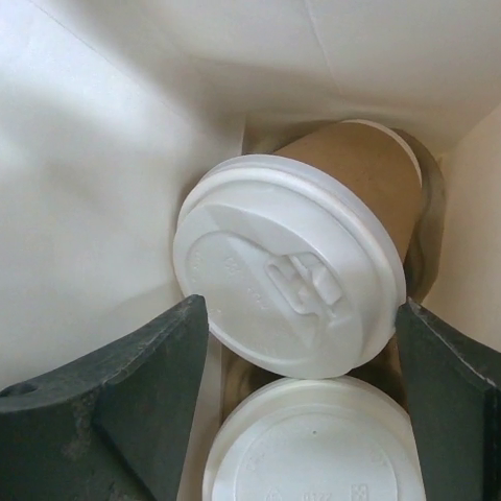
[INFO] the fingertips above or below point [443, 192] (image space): below
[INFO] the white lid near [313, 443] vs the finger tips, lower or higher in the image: lower
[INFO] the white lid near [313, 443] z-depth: 7 inches
